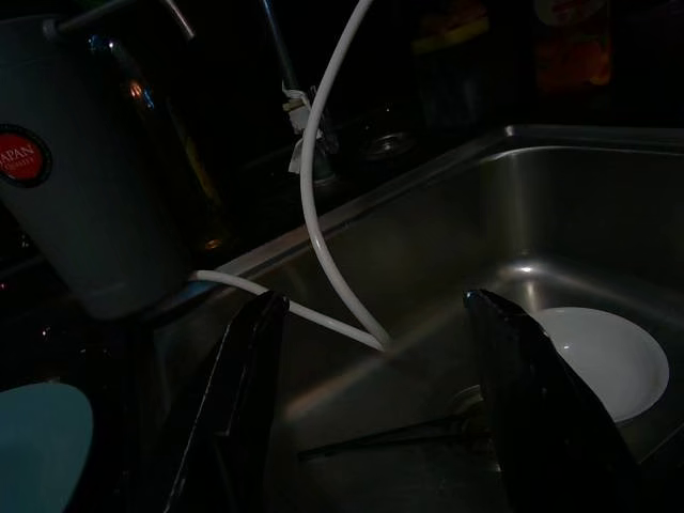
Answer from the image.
The estimated depth of the spot at (213, 358) from the camera is 79 mm.
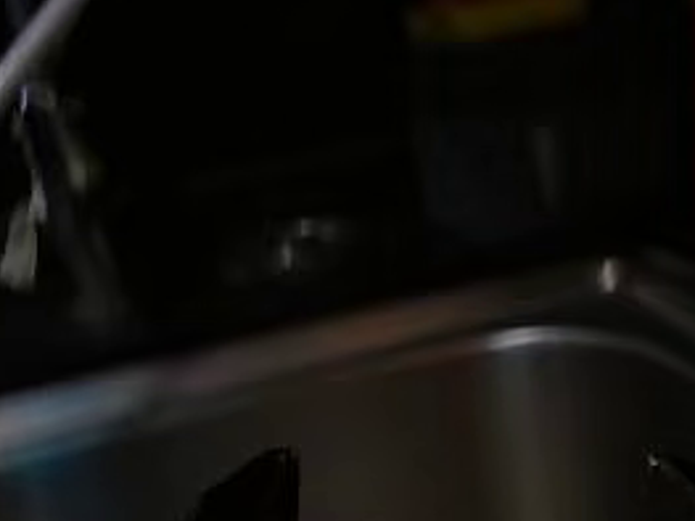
The estimated depth of the spot at (88, 223) from the camera is 498 mm.
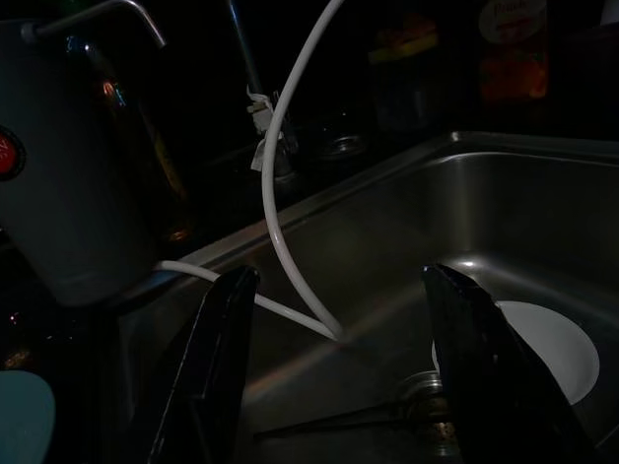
The estimated depth of the spot at (241, 274) from the camera is 96 mm.
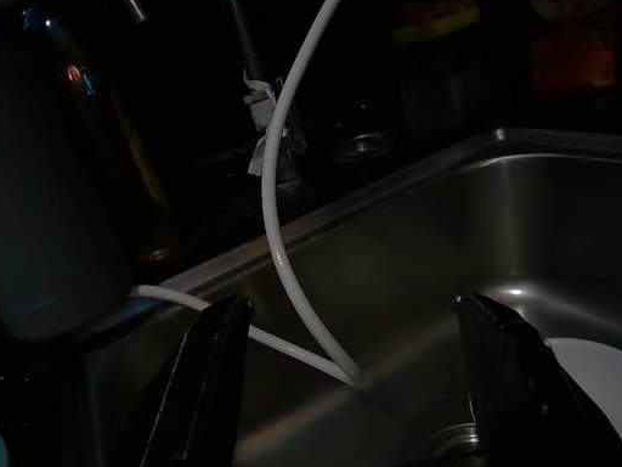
The estimated depth of the spot at (109, 257) from the camera is 383 mm.
